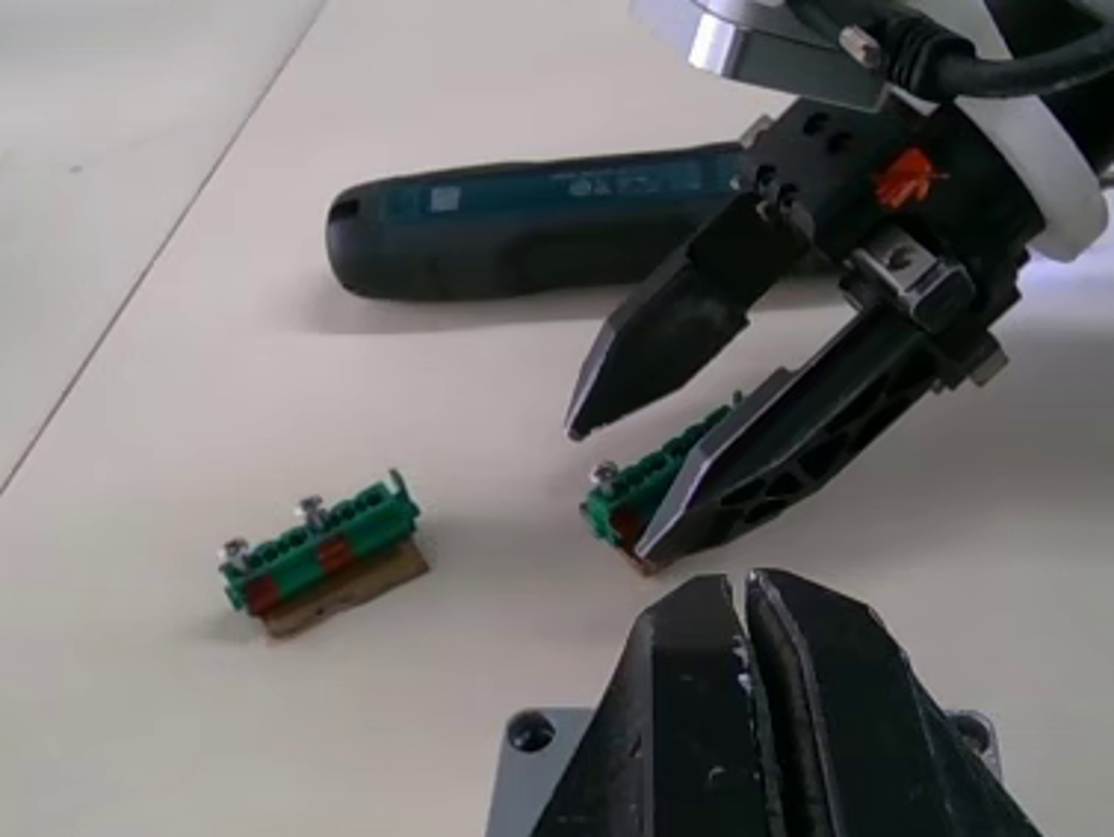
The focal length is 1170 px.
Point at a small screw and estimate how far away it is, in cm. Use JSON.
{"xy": [852, 39], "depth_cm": 20.2}
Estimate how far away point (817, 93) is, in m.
0.219
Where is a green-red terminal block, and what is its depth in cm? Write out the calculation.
Pixel: (347, 551)
Edges: (228, 598), (417, 515)
Apparent span = √((417 − 228)² + (598 − 515)²) = 206 px
True span ≈ 4.9 cm
Depth = focal length × true span / apparent span = 1170 × 4.9 / 206 = 27.8 cm
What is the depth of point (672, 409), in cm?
32.0
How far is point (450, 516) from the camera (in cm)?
30.4
